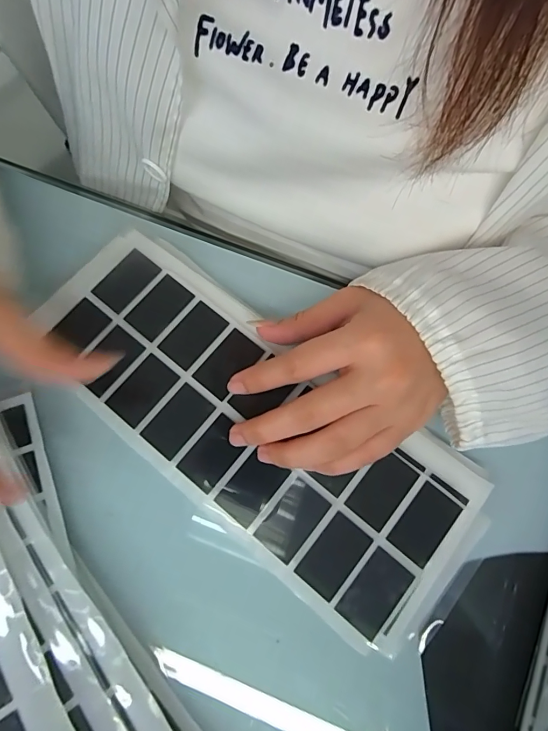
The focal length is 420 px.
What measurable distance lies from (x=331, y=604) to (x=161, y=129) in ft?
0.871

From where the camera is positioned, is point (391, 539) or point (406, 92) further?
point (391, 539)

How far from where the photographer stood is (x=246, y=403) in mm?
249

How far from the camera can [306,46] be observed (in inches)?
7.08

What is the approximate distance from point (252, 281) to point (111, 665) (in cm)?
23.1

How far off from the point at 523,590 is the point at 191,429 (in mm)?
219

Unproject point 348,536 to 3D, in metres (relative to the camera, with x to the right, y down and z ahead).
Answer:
(0.041, 0.094, 0.230)

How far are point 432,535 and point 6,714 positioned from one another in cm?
22.6

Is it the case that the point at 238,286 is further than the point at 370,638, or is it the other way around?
the point at 238,286

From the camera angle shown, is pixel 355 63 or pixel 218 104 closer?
pixel 355 63

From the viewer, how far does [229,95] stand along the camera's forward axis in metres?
0.195

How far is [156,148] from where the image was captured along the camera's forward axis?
0.233 m

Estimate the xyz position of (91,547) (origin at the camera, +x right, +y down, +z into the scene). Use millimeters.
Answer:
(-103, 103, 235)

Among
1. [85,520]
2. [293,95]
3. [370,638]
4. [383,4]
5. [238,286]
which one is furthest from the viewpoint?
[238,286]

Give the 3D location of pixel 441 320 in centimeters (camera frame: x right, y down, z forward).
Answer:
(8.2, -2.2, 20.5)

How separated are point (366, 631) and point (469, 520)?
0.083 meters

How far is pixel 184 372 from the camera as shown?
9.99 inches

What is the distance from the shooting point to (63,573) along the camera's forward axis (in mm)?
221

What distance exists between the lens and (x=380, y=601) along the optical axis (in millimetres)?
222

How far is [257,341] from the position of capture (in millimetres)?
258

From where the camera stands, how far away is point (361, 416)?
0.206 meters

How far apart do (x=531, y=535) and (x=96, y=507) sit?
0.254 metres

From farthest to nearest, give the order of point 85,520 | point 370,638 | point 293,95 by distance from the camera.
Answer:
point 85,520, point 370,638, point 293,95
